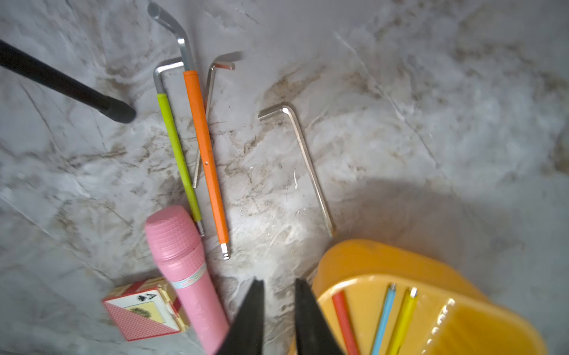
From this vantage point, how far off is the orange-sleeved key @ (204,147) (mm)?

Around 184 mm.

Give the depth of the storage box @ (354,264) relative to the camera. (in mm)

Somewhere near 153 mm.

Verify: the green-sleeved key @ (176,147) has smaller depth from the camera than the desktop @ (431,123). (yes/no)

no

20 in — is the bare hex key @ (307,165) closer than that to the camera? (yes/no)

yes

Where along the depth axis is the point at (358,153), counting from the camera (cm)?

Close to 18.0 cm.

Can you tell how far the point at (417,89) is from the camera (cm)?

Around 16.1 cm.

